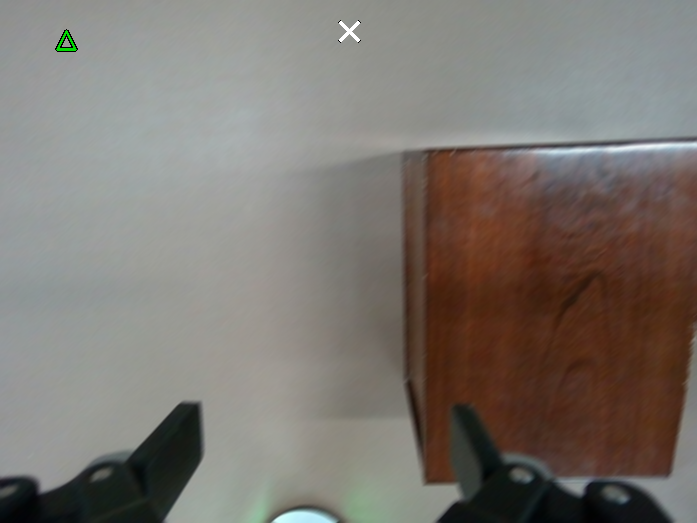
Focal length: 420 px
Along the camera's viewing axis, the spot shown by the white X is 21 in out.
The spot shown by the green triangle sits 21 in from the camera.
